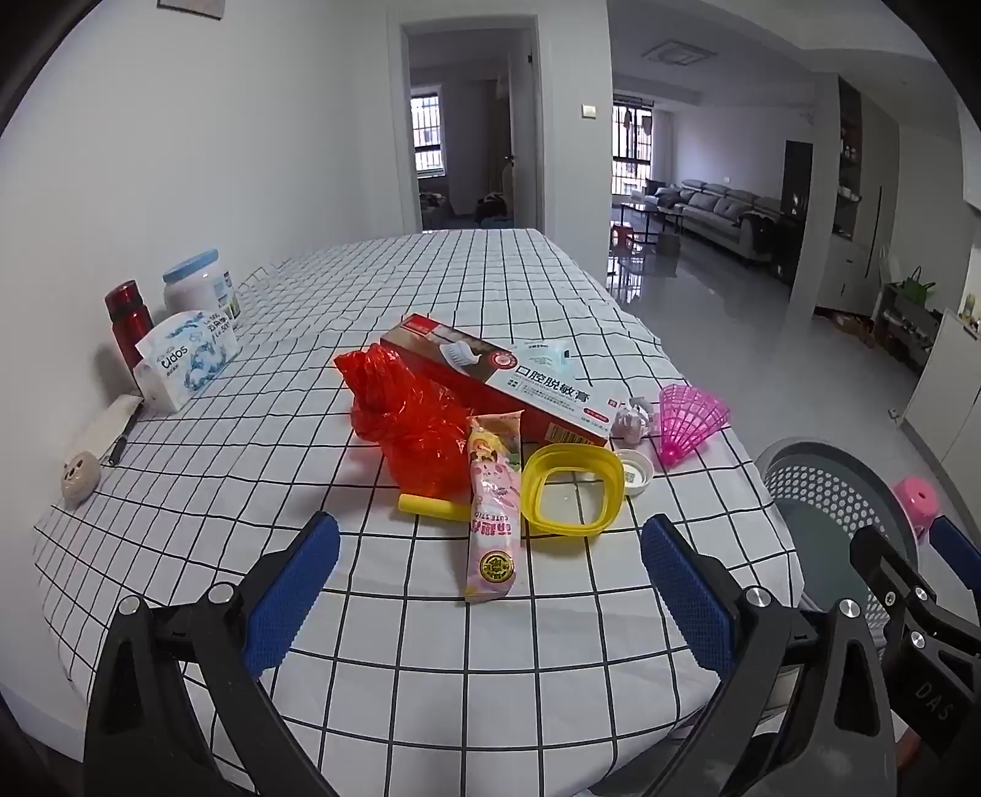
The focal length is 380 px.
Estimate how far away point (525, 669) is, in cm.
17.6
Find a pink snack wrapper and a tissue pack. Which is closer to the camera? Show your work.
Pink snack wrapper: pixel (495, 435), depth ≈ 26.1 cm
Tissue pack: pixel (185, 350), depth ≈ 39.5 cm
Depths: 26.1 < 39.5
Closer: pink snack wrapper
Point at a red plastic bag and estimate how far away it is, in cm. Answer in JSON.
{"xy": [406, 413], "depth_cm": 24.4}
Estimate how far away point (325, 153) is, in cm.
126.6
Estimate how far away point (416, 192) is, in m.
2.065
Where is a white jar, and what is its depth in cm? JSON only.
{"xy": [195, 283], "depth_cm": 49.0}
